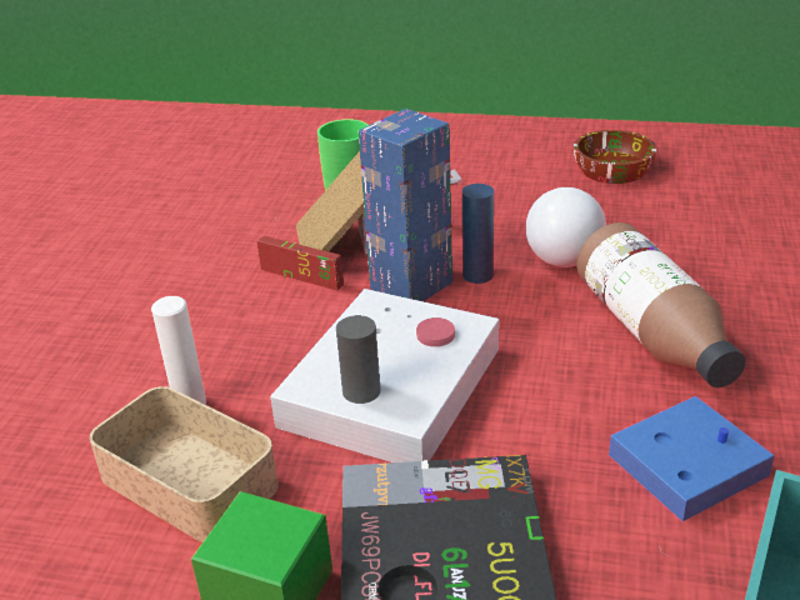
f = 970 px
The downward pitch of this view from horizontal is 34°.
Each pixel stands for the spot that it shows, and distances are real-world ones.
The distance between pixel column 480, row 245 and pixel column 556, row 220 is 6.5 cm.
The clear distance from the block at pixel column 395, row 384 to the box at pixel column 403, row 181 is 2.2 cm.
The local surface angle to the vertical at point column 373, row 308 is 90°.
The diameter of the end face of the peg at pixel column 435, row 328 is 2.8 cm.
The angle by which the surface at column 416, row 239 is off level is 90°.
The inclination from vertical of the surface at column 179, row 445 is 90°.
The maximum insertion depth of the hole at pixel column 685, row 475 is 0.4 cm.
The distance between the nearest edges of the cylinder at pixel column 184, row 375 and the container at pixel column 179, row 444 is 1.2 cm.
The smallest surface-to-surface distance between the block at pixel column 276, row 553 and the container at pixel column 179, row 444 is 1.8 cm.
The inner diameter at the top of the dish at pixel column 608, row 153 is 7.2 cm.
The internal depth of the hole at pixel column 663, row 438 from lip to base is 0.3 cm.
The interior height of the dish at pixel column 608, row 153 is 2.0 cm.
